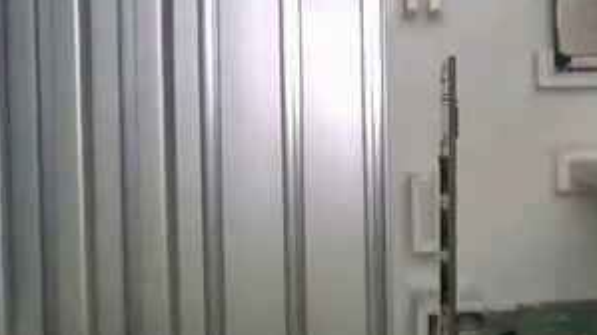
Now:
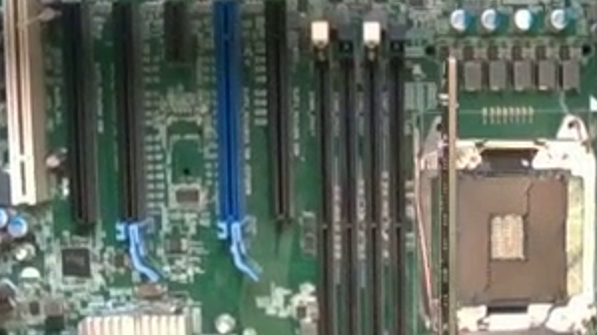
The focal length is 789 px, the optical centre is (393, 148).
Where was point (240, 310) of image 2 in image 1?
out of view
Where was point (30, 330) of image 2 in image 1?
out of view
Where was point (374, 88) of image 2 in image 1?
out of view
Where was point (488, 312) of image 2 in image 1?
out of view
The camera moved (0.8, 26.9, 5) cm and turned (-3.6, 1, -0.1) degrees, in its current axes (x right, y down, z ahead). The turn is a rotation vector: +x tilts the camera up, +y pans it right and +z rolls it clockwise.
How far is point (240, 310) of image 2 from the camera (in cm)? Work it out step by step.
In image 1: out of view, so can't triangulate
Estimated depth ≈ 33.9 cm
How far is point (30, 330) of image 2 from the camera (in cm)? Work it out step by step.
In image 1: out of view, so can't triangulate
Estimated depth ≈ 33.5 cm
